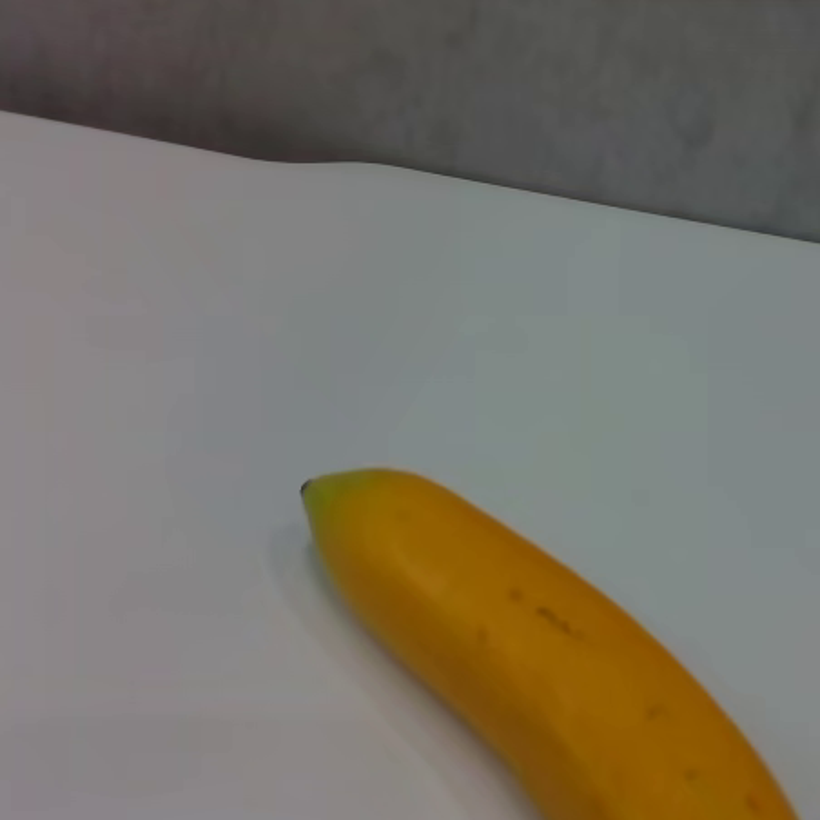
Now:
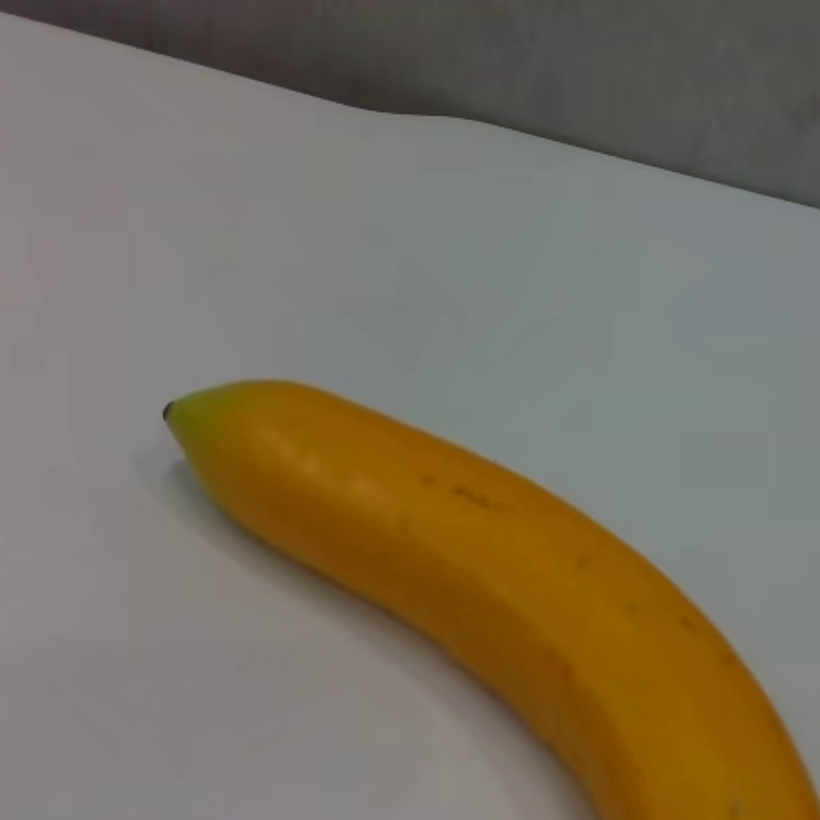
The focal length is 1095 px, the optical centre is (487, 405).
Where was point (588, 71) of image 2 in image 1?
[483, 108]
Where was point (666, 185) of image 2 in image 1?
[569, 214]
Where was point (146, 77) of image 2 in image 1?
[43, 145]
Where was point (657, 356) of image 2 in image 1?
[561, 384]
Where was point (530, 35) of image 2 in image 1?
[423, 77]
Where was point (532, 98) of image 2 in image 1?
[431, 138]
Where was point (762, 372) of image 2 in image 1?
[665, 392]
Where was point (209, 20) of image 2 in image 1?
[106, 84]
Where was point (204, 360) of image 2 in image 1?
[101, 426]
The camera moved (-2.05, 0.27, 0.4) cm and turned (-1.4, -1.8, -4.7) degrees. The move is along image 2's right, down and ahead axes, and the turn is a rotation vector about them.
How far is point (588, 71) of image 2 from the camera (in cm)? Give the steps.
Match in image 1: (483, 108)
Lens distortion: small
Corrected for the turn = (483, 108) rotated by (1.4, 1.8, 4.7) degrees = (543, 81)
Disparity in x = 543 - 588 = -45 px
Pixels from centre = 543 - 487 = 56 px
Depth = (focal length * move right - pixels from centre * move ahead) / disparity = (1095 * (-2.05) - 56 * 0.4) / (-45) = (-2244.75 - 22.4) / (-45) = -2267.15 / (-45) = 50.4 cm
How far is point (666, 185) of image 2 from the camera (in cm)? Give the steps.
Match in image 1: (569, 214)
Lens distortion: small
Corrected for the turn = (569, 214) rotated by (1.4, 1.8, 4.7) degrees = (621, 195)
Disparity in x = 621 - 666 = -45 px
Pixels from centre = 621 - 487 = 134 px
Depth = (focal length * move right - pixels from centre * move ahead) / disparity = (1095 * (-2.05) - 134 * 0.4) / (-45) = (-2244.75 - 53.6) / (-45) = -2298.35 / (-45) = 51.1 cm
